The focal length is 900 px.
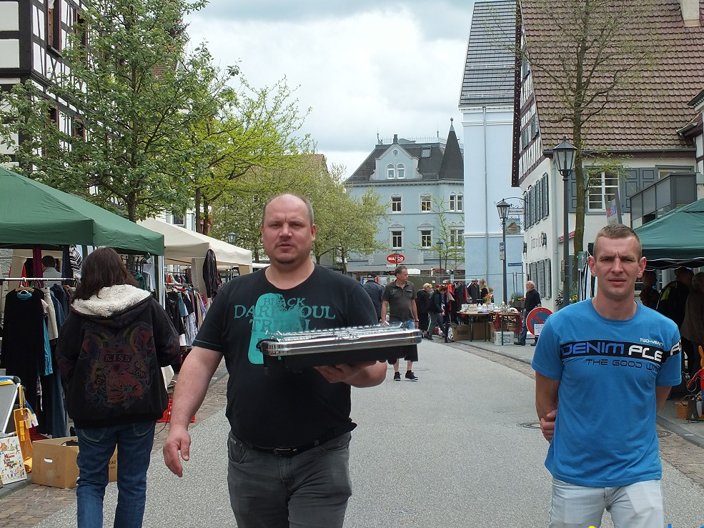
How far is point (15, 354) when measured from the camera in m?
8.76

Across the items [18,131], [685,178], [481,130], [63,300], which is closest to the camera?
[63,300]

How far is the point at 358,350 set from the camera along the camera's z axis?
2.93 m

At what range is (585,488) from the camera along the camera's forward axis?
3.40 m

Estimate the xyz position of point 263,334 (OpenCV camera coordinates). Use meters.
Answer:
(-0.34, 0.27, 3.45)

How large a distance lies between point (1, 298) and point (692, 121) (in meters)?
29.5

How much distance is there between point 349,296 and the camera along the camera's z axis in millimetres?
3492

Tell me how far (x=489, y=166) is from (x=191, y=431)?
165 ft

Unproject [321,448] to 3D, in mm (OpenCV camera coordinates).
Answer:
(-112, 688, 3367)

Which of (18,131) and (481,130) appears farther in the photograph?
(481,130)

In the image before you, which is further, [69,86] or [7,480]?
[69,86]

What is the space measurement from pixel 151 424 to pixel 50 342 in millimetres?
4184

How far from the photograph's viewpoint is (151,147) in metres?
17.7

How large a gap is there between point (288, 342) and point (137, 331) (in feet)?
8.90

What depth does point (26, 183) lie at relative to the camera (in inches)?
350

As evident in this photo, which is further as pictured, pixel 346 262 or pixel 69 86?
pixel 346 262

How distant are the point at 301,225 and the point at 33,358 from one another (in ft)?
20.2

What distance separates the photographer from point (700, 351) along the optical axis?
1154cm

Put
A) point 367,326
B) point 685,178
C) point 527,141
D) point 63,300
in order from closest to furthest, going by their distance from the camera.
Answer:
point 367,326
point 63,300
point 685,178
point 527,141

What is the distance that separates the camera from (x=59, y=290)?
9.61 meters

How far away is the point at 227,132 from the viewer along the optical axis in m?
27.6

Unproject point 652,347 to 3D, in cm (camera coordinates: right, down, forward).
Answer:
(116, 32, 348)

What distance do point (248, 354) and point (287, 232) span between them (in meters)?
0.49
